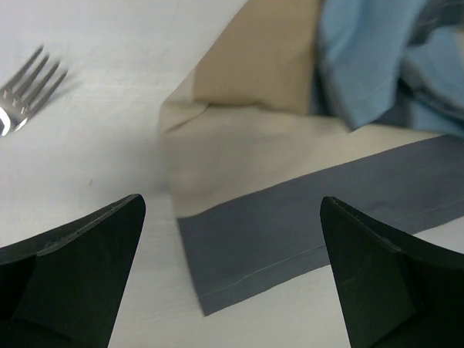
depth at the fork near <27, 89>: 8 in.
L/R offset to the fork near <27, 89>: Left by 5 in.
